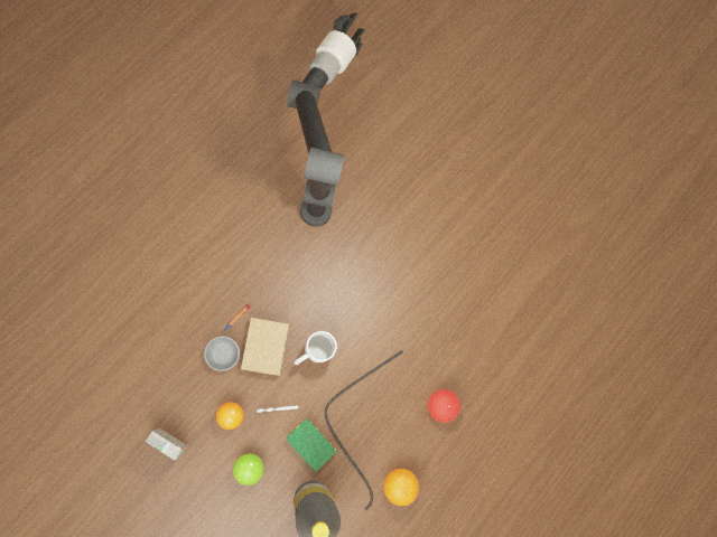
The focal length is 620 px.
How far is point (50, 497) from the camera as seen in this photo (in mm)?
1371

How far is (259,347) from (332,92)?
685mm

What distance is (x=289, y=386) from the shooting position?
147.4cm

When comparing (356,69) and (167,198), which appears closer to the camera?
(167,198)

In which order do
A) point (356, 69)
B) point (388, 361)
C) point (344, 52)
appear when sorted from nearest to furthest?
point (344, 52)
point (388, 361)
point (356, 69)

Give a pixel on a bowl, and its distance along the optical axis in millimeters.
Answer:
[222,354], 1465 millimeters

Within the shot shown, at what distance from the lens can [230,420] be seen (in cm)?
139.2

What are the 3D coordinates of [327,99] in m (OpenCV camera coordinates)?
(-0.080, -0.441, 1.614)

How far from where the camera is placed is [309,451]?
4.687 feet

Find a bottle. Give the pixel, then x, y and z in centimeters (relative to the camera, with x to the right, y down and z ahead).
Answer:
[315,510], at (-8.2, 46.2, 118.4)

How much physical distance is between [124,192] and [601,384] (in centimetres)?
127.2

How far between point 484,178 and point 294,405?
0.756 meters

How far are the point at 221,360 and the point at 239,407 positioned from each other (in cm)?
12.2

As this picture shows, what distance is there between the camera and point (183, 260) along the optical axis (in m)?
1.497

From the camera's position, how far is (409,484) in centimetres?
139.6

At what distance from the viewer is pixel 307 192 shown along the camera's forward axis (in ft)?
4.471

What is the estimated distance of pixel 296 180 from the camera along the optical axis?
1.565 metres

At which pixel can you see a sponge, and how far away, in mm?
(310, 444), 1432 mm

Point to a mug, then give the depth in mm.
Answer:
(319, 348), 1494 mm

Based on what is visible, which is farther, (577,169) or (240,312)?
(577,169)

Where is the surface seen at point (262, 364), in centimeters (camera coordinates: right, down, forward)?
(-22.3, 22.3, 144.5)
